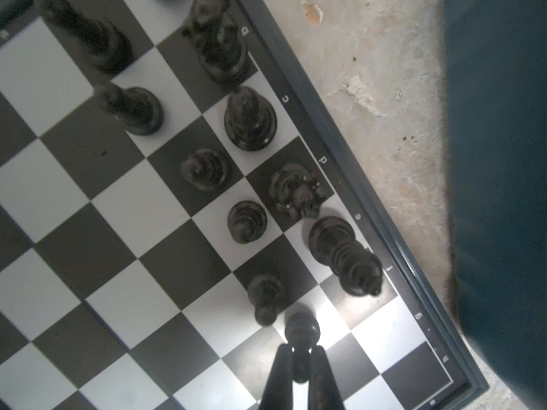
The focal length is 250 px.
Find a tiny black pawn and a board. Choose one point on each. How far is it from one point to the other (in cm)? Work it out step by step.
Tiny black pawn: pixel (133, 103), depth ≈ 8.4 cm
Board: pixel (103, 323), depth ≈ 10.7 cm
Difference in the image plane ≈ 8.4 cm
Depth difference = 10.7 - 8.4 = 2.3 cm
Total distance = sqrt(difference in the image plane^2 + depth difference^2) = sqrt(8.4^2 + 2.3^2) = 8.7 cm
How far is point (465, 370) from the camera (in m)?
0.12
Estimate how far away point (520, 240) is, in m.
0.08
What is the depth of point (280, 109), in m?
0.10
